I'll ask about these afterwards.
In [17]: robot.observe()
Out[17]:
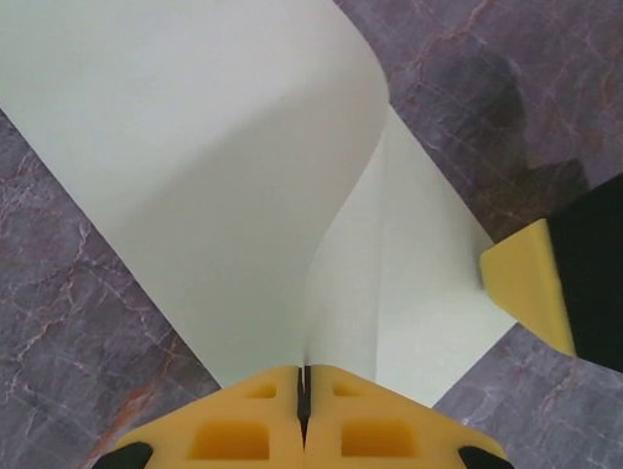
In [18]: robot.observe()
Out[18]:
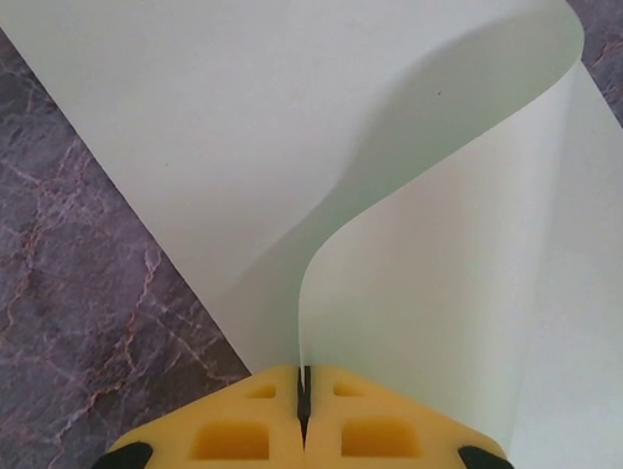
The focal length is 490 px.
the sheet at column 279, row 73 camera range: 9.5 cm
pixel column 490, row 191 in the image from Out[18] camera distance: 10.3 cm
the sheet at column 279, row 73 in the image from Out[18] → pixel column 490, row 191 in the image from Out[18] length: 5.0 cm
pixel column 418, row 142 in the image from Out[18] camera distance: 10.0 cm
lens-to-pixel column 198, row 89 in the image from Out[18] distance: 9.3 cm
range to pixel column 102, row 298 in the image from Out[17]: 13.5 cm
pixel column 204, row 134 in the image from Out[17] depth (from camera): 14.4 cm
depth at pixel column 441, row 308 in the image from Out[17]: 15.9 cm
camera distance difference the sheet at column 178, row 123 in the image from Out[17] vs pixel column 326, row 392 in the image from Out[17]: 6.3 cm
